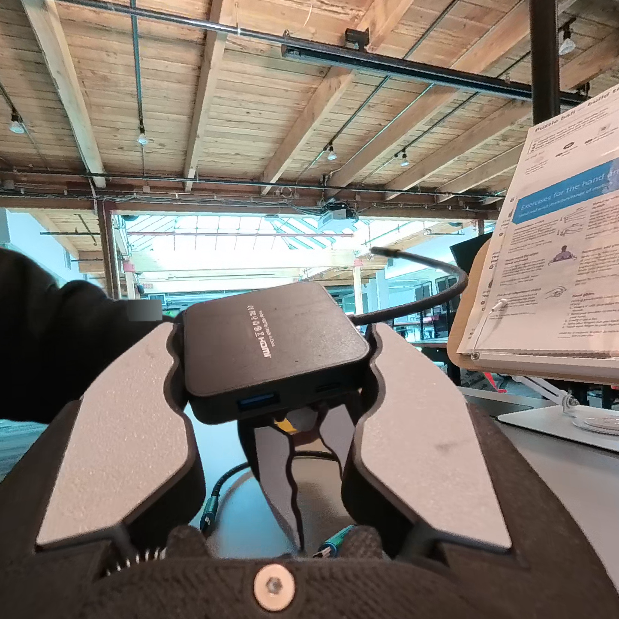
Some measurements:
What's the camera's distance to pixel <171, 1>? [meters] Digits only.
2.81

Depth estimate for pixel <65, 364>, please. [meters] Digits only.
0.32

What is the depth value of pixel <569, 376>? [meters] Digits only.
0.41

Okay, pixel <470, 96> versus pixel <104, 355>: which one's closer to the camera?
pixel <104, 355>

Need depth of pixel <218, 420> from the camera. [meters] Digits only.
0.10

